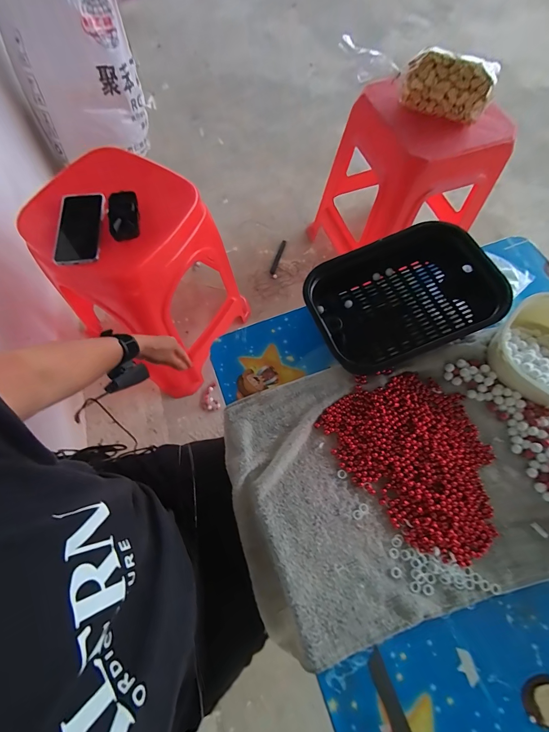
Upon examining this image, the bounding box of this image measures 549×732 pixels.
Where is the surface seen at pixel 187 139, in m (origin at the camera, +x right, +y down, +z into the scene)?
(-0.405, -1.050, 1.508)

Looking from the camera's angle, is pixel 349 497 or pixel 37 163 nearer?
pixel 349 497

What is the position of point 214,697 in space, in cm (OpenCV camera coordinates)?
(-8.1, 45.0, 44.1)

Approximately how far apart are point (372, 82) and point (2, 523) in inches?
40.46

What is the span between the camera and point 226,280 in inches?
35.01

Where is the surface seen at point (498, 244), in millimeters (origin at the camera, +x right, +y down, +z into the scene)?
(407, -221, 590)

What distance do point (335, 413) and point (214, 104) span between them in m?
1.71

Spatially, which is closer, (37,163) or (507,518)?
(507,518)

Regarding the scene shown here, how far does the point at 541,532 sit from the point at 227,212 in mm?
1301

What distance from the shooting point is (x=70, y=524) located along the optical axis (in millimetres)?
211

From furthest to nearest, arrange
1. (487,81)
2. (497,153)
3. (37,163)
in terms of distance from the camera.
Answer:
(37,163) > (497,153) > (487,81)

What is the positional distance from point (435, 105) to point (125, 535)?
0.95 m

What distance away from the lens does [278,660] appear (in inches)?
30.18

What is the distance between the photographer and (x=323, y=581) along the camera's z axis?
15.58 inches

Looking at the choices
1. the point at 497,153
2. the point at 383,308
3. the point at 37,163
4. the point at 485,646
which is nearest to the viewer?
the point at 485,646

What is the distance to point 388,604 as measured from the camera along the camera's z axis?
1.266 feet

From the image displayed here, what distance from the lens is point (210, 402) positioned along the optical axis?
978 mm

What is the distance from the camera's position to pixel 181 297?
1199mm

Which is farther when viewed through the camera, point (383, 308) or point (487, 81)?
point (487, 81)

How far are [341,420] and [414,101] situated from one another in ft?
2.41

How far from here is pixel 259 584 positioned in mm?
428

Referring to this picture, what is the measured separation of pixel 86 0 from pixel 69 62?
0.512 feet

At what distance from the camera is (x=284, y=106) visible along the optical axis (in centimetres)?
154.4
